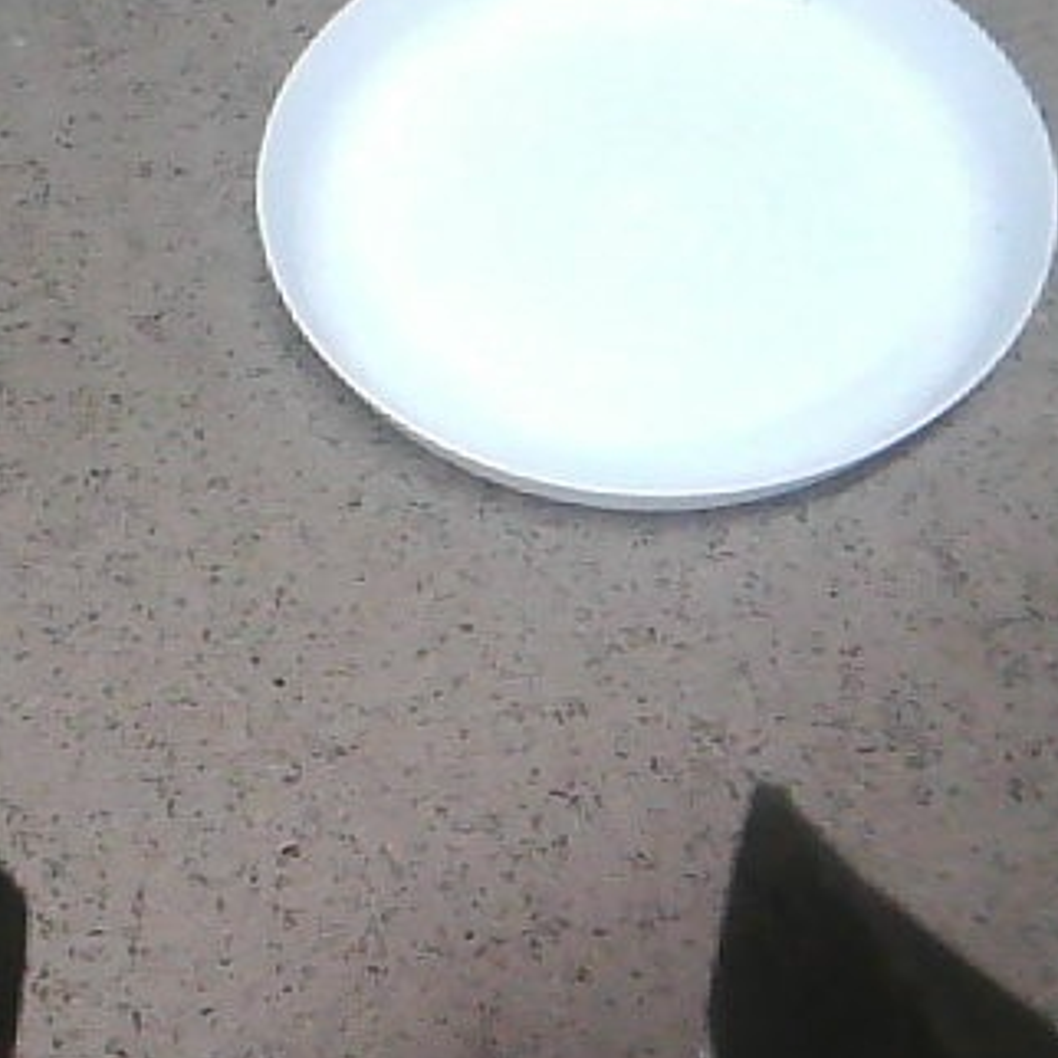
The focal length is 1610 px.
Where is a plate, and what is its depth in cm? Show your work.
Pixel: (662, 205)
Edge pixels: (257, 205), (1056, 205)
Apparent size = 1056 − 257 = 799 px
True size ≈ 18.2 cm
Depth = focal length × true size ÷ apparent size = 1610 × 18.2 ÷ 799 = 36.7 cm
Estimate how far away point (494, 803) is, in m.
0.322
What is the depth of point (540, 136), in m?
0.405
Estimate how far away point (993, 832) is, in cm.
31.3
